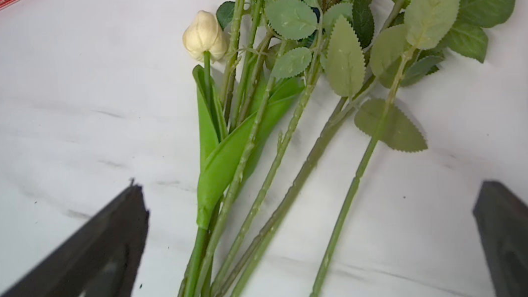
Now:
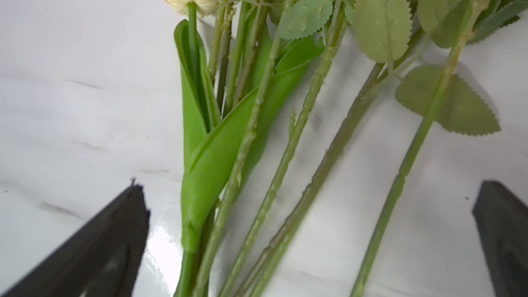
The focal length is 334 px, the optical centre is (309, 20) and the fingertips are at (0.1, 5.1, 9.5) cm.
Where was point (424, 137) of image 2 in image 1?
[372, 151]
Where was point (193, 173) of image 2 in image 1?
[208, 171]
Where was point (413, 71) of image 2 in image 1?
[366, 103]
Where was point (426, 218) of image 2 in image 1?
[376, 212]
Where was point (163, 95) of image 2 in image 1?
[177, 123]
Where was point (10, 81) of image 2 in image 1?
[43, 112]
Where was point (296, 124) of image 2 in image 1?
[282, 141]
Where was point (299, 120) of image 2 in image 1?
[285, 138]
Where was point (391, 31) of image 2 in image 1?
[352, 74]
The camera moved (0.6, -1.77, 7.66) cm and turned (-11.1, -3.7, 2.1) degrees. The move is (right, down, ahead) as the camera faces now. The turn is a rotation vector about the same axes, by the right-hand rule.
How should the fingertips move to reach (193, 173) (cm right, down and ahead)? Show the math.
In image 1: (208, 171)
Lens distortion: small
Corrected for the turn = (208, 171) rotated by (11.1, 3.7, -2.1) degrees = (241, 100)
Parallax in y = 100 - 173 = -73 px
Pixels from centre = 100 - 20 = 80 px
Depth = (focal length × move down - pixels from centre × move ahead) / parallax = (334 × (-1.77) - 80 × 7.66) / (-73) = (-591.18 - 612.8) / (-73) = -1203.98 / (-73) = 16.5 cm
Right of the camera ≈ -5.7 cm
Down from the camera ≈ 7.0 cm
From the fingertips = (right, down, depth) - fingertips = (-5.7, 7.0, 16.5) - (0.1, 5.1, 9.5) = (-5.8, 1.9, 7.0) cm
Would closing now pinch that exact spot? no
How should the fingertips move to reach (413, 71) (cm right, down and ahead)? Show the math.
In image 1: (366, 103)
Lens distortion: small, but non-square pixels can throw off triangulation
Depth ≈ 17.2 cm
Right of the camera = (x - centre x) × depth / focal length = (413 - 309) × 17.2 / 334 = 5.4 cm
Down from the camera = (y - centre y) × depth / focal length = (71 - 20) × 17.2 / 334 = 2.6 cm
From the fingertips = (right, down, depth) - fingertips = (5.4, 2.6, 17.2) - (0.1, 5.1, 9.5) = (5.3, -2.5, 7.7) cm
Would closing now pinch that exact spot? no
